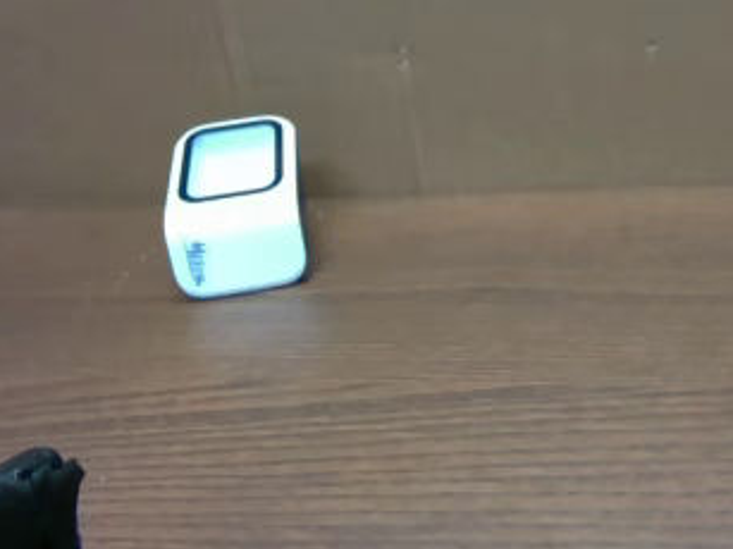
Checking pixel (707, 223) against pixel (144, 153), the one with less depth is pixel (707, 223).
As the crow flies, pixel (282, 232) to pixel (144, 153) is 255 millimeters.
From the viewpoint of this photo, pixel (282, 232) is 533 millimeters away.
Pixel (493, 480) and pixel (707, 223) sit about 285 millimeters from each other.
